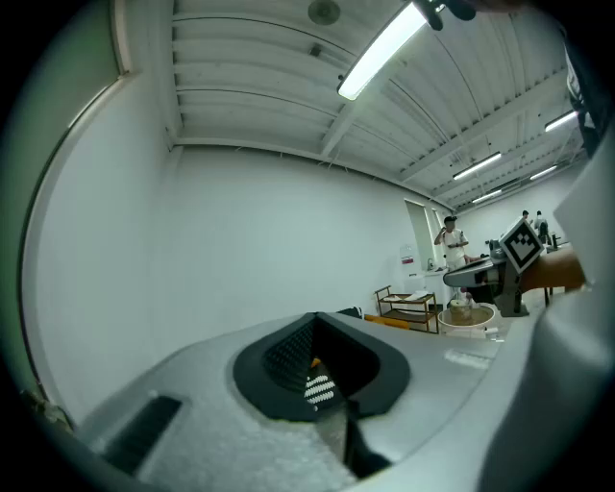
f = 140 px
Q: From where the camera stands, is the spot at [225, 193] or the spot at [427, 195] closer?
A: the spot at [225, 193]
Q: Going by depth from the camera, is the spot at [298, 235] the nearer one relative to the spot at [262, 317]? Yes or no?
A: no
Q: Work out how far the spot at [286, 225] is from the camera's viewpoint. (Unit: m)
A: 1.59 m
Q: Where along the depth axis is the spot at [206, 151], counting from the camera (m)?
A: 1.37 m
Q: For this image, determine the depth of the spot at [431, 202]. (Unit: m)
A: 3.56 m
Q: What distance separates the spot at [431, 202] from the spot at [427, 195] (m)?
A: 0.73 m
